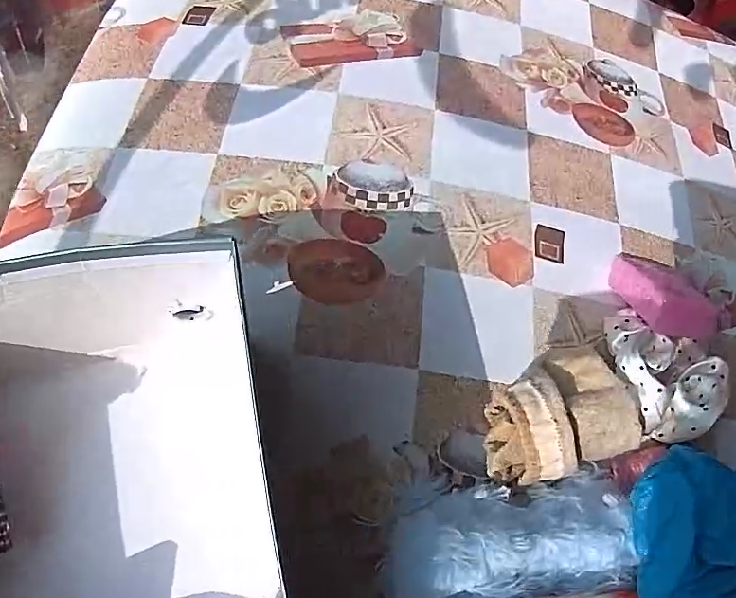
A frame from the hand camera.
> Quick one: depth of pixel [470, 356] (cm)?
31.5 cm
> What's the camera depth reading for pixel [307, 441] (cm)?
28.4 cm
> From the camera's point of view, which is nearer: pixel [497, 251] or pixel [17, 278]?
Pixel [17, 278]
